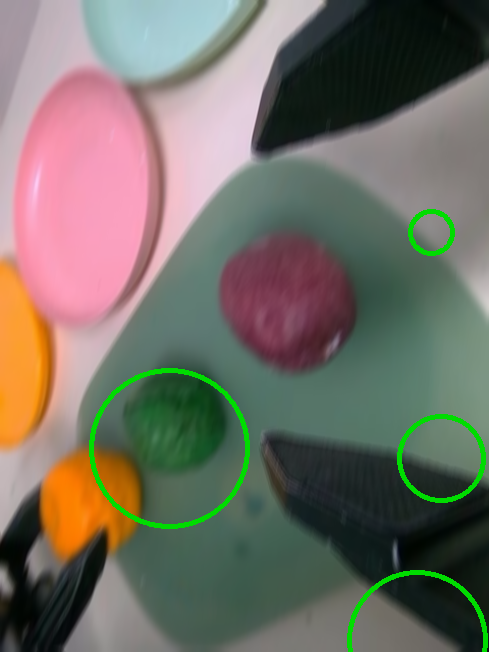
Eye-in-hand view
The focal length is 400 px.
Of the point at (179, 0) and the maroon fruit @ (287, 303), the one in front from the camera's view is the maroon fruit @ (287, 303).
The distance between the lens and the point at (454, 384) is 6.6 inches.
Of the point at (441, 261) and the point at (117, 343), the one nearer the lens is the point at (441, 261).
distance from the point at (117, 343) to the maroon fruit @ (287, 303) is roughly 7.9 inches
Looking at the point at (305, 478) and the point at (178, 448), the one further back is the point at (178, 448).
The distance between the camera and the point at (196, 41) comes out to 9.7 inches.
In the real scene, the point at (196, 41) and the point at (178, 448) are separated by 9.7 inches, point to point.
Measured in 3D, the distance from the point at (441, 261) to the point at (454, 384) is 2.1 inches.
